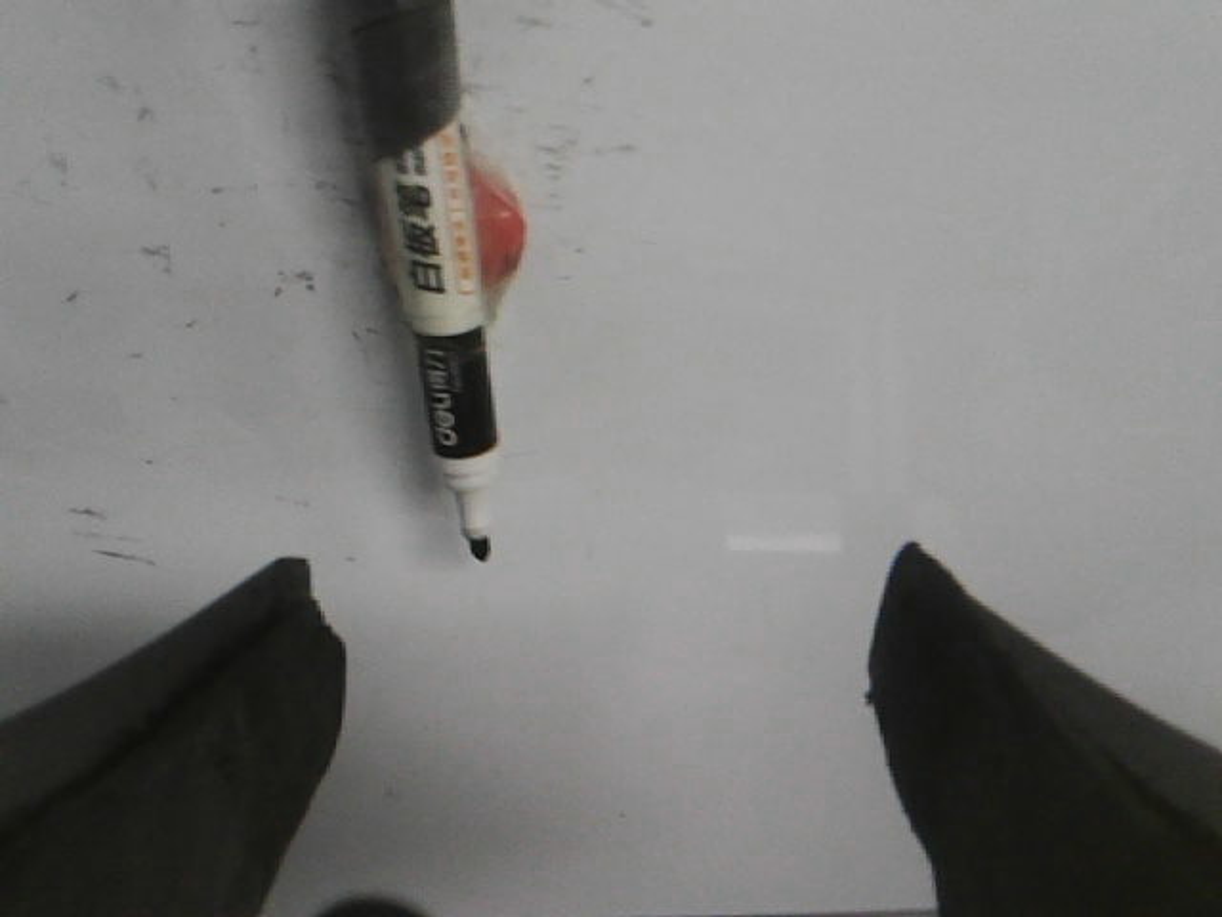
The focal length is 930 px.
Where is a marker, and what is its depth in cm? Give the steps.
Pixel: (405, 46)
Opposite edges: (396, 284), (479, 274)
Apparent size = √((479 − 396)² + (284 − 274)²) = 84 px
Real size ≈ 1.6 cm
Distance = focal length × real size / apparent size = 930 × 1.6 / 84 = 17.7 cm
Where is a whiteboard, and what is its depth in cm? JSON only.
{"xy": [867, 287], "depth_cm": 22.8}
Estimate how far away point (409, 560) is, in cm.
25.1
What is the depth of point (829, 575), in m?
0.27
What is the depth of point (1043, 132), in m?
0.22
